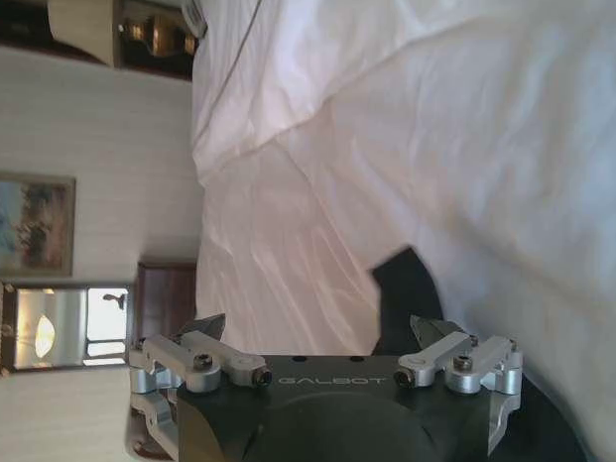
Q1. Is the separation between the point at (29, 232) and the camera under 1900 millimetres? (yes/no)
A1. no

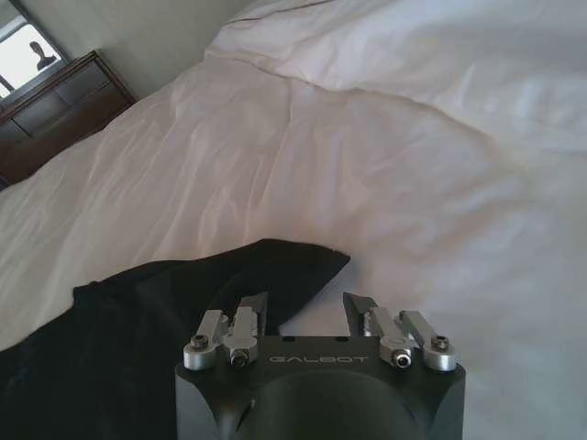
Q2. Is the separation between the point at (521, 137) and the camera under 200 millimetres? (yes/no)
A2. no

